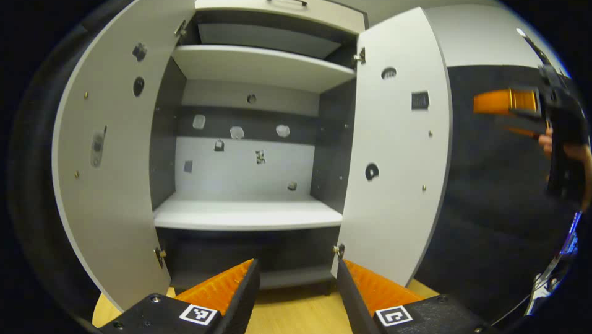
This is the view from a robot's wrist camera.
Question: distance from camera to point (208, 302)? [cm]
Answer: Its depth is about 7 cm.

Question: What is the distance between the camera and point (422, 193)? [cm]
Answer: About 27 cm.

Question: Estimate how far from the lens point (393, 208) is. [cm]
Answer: That's 32 cm.

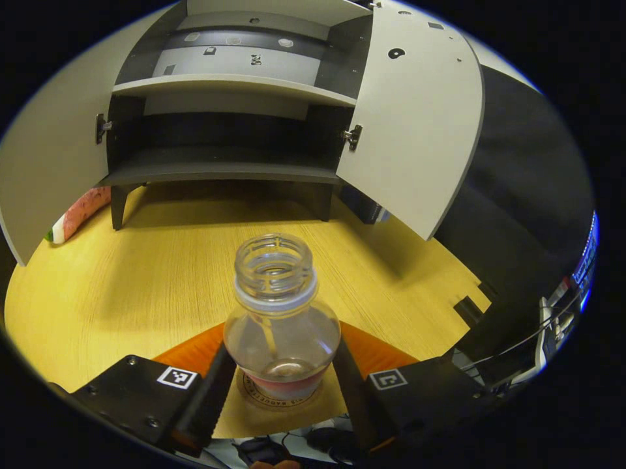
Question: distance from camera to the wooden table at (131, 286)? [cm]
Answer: Its depth is about 19 cm.

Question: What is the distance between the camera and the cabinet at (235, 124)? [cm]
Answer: About 43 cm.

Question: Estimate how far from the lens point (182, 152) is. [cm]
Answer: That's 33 cm.

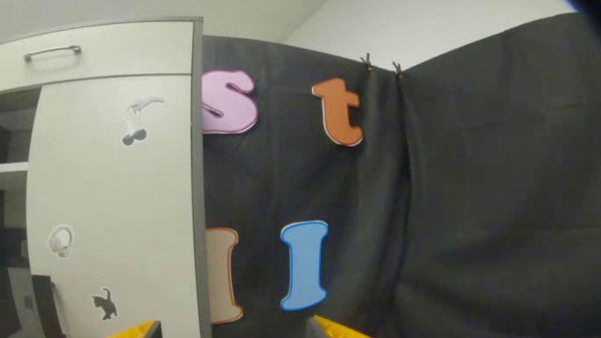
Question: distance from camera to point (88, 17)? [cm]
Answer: Its depth is about 153 cm.

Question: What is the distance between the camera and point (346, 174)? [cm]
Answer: About 91 cm.

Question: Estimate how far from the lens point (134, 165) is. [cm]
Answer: That's 34 cm.

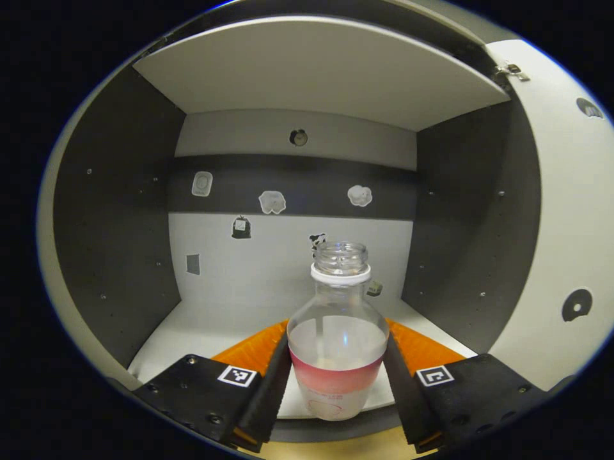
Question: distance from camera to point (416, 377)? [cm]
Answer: Its depth is about 6 cm.

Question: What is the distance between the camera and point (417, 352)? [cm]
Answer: About 8 cm.

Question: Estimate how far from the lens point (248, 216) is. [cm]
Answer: That's 35 cm.

